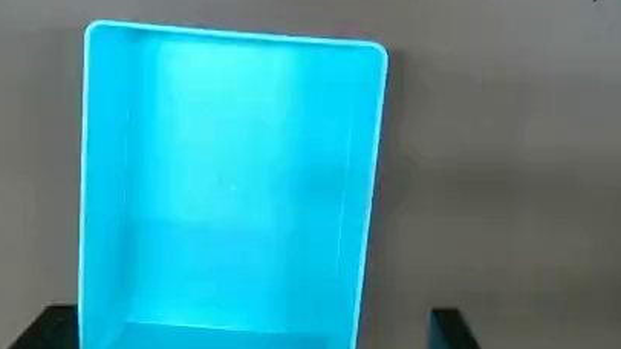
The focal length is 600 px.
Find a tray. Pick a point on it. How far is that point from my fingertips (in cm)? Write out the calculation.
Where the fingertips would meet: pixel (257, 317), depth ≈ 15.6 cm
Tray: pixel (103, 210), depth ≈ 53.7 cm
Forward = object depth - fingertip depth = 53.7 - 15.6 = 38.1 cm
Right of the fingertips ≈ -16.0 cm
Down from the fingertips ≈ 2.7 cm
Total distance = sqrt(forward^2 + right^2 + down^2) = sqrt(38.1^2 + (-16.0)^2 + 2.7^2) = 41.4 cm
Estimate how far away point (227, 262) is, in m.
0.61
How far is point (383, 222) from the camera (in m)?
0.61
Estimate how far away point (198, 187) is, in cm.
59.8
